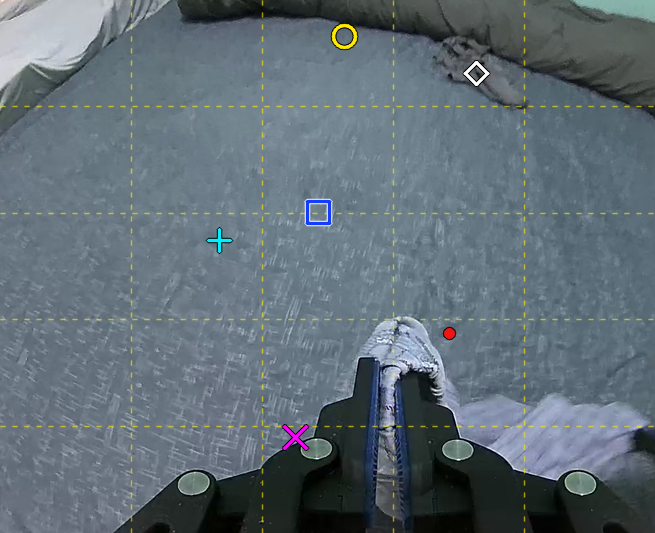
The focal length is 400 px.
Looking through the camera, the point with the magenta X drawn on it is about 325 mm away.
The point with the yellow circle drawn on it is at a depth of 771 mm.
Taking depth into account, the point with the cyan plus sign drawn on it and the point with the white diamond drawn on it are 619 mm apart.
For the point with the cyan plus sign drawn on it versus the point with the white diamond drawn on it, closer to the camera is the point with the cyan plus sign drawn on it.
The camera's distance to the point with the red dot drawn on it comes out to 391 mm.
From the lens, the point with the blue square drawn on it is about 477 mm away.
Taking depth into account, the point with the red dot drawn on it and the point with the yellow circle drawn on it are 698 mm apart.
